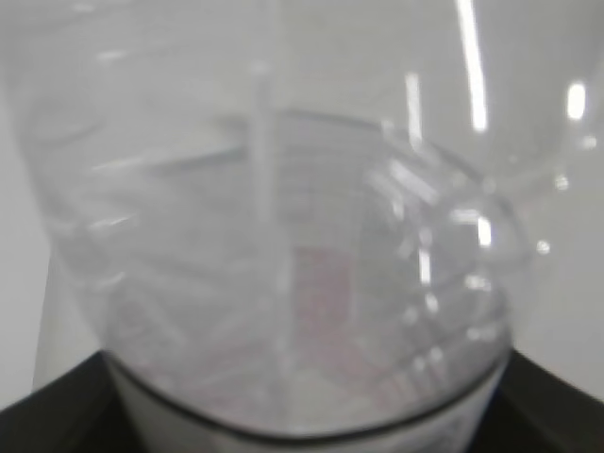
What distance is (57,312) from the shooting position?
0.809ft

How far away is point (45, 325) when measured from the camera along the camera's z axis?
0.783 ft

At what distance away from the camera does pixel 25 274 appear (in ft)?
0.741

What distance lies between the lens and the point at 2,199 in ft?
0.701

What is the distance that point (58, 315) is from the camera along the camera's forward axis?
0.811ft

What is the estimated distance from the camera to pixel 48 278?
0.789ft

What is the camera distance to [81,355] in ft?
0.864

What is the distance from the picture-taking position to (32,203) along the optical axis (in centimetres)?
23.3

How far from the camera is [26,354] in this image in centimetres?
22.7
